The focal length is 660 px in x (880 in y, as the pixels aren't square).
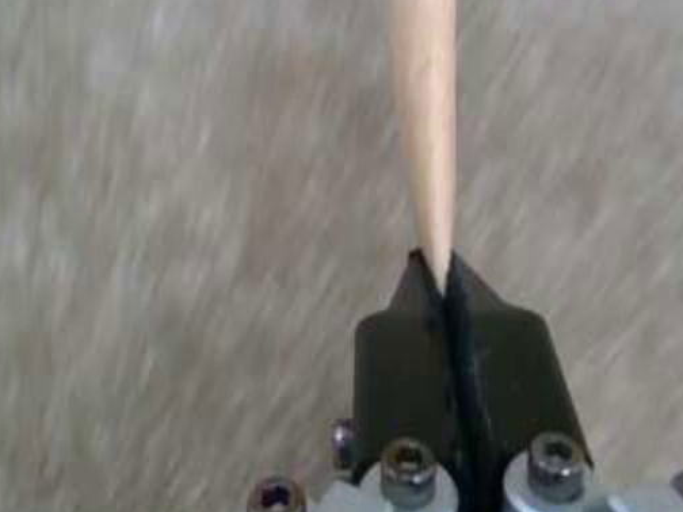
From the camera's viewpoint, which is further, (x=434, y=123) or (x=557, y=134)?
(x=557, y=134)

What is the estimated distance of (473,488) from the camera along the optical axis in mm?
102

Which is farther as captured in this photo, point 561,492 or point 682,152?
point 682,152

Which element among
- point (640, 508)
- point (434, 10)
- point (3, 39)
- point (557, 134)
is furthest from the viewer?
point (557, 134)

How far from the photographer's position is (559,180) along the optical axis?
0.207 meters

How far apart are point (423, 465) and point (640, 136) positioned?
0.177 meters

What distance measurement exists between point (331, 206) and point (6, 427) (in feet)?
0.277

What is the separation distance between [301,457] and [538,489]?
0.063 metres

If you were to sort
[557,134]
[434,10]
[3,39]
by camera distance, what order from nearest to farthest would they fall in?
[434,10] → [3,39] → [557,134]

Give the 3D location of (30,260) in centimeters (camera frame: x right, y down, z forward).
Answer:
(-6.7, 0.1, 14.6)

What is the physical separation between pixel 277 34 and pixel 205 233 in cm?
6.1

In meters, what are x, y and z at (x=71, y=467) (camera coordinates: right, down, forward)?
(-0.052, 0.031, 0.128)

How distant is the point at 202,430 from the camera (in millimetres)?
139

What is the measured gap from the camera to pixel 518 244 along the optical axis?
189 millimetres

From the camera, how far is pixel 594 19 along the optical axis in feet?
0.842

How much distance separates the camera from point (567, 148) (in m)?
0.215

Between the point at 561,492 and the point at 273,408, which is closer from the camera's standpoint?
the point at 561,492

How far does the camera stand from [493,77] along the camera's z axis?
220mm

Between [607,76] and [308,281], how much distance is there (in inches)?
5.63

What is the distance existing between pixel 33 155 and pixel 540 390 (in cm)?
12.1

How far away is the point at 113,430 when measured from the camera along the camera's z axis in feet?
0.439

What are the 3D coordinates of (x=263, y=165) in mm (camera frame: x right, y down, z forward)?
(-20, -18, 176)

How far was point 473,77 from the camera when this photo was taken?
21.7cm
